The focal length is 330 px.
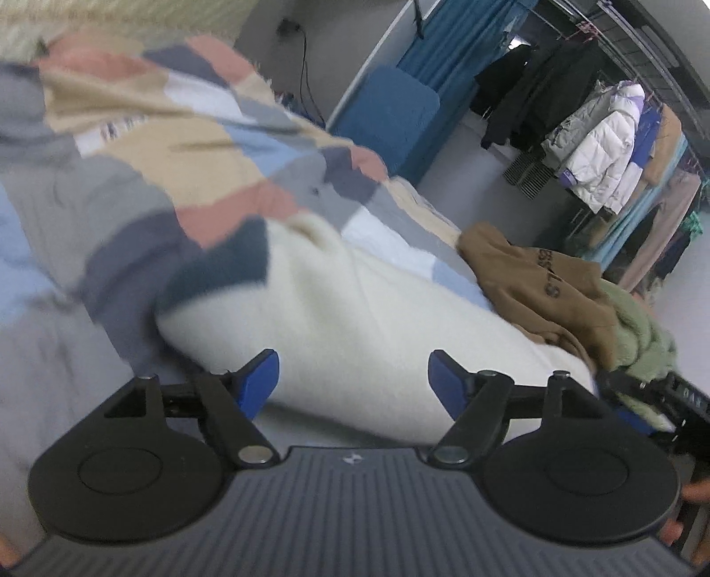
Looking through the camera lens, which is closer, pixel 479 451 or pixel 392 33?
pixel 479 451

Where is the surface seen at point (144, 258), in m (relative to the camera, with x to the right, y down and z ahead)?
(-0.173, -0.018, 0.233)

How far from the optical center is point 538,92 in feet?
3.818

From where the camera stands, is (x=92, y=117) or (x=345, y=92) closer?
(x=92, y=117)

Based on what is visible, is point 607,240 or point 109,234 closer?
point 109,234

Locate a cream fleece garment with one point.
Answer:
(355,311)

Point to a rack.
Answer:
[648,53]

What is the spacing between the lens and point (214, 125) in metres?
0.485

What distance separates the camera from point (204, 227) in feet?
1.151

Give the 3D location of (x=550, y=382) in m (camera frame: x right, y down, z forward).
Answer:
(0.060, 0.031, 0.085)

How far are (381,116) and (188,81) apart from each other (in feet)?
3.885

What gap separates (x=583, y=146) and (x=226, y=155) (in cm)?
151.9

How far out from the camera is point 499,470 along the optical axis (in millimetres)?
52

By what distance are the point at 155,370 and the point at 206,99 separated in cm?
50.8

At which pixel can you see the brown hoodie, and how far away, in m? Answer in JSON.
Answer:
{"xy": [542, 284], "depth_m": 0.636}

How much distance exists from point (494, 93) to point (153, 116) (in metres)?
1.942

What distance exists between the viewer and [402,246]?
0.647 meters

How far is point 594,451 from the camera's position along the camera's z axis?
0.164 ft

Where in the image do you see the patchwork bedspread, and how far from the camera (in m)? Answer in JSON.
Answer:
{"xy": [187, 145], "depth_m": 0.418}

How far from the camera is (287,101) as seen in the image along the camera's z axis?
53.77 inches

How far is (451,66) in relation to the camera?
1896mm

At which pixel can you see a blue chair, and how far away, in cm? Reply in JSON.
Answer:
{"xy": [389, 115], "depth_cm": 145.2}
